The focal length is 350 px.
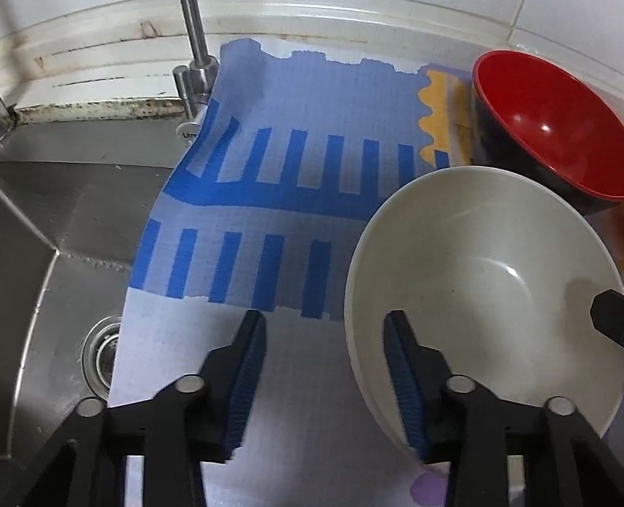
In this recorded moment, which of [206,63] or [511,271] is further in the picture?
[206,63]

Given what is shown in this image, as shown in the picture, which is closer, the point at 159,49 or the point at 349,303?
the point at 349,303

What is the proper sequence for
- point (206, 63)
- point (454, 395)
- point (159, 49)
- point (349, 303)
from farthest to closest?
point (159, 49), point (206, 63), point (349, 303), point (454, 395)

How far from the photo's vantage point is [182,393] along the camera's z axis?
0.071m

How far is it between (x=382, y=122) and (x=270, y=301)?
0.439ft

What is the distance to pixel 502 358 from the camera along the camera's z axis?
0.133 m

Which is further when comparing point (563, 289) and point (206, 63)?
point (206, 63)

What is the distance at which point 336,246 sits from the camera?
0.565 ft

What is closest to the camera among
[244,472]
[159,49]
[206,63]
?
[244,472]

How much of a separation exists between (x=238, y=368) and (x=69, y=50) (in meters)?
0.347

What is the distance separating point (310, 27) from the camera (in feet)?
0.717

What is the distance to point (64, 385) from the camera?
12.36 inches

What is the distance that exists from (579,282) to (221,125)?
0.682ft

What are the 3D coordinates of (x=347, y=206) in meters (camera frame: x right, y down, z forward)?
(0.019, -0.025, 0.182)

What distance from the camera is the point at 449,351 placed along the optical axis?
0.135 m

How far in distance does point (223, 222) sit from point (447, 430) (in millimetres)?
147

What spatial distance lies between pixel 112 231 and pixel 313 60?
0.819ft

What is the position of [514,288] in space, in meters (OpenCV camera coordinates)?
(0.096, 0.018, 0.145)

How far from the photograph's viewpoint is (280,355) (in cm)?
14.9

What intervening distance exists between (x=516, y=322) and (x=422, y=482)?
0.084m

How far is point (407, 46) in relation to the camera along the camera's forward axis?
21.9 centimetres

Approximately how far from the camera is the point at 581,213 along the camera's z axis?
0.440 ft

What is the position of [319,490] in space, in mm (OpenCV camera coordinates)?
(2, 100, 122)
